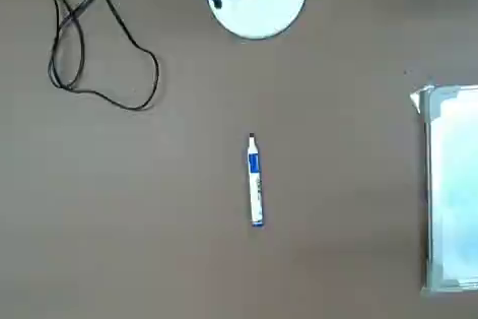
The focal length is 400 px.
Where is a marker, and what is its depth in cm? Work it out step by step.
Location: (254, 154)
Edge pixels: (252, 133), (257, 226)
Apparent span = sqrt((257 - 252)**2 + (226 - 133)**2) = 93 px
Actual span ~ 13.8 cm
Distance = focal length * actual span / apparent span = 400 * 13.8 / 93 = 59.4 cm
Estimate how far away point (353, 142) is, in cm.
57.3
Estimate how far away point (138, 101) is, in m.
0.581
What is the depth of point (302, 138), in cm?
57.6
